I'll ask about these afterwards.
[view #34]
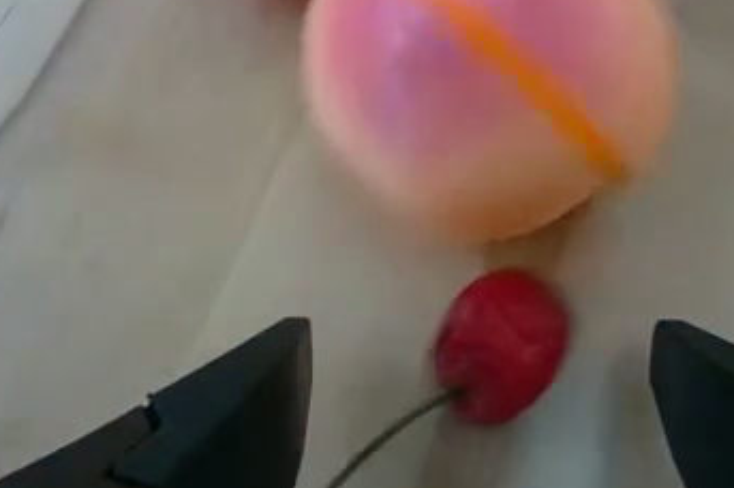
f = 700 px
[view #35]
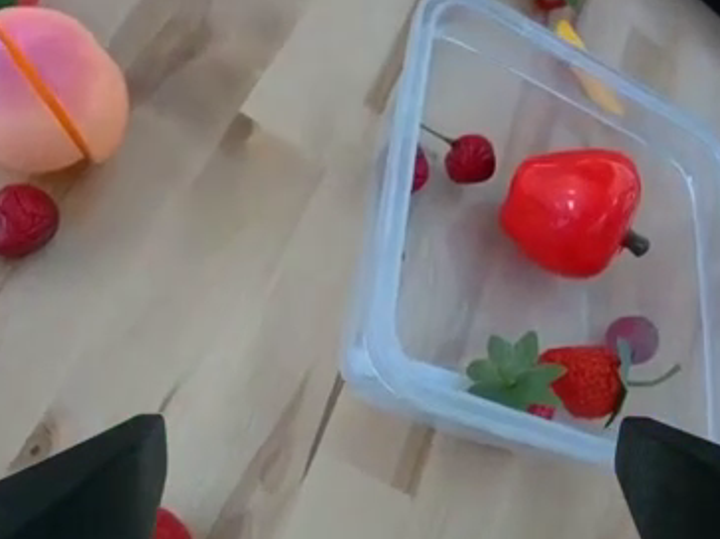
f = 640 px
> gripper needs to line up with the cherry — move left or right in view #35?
right
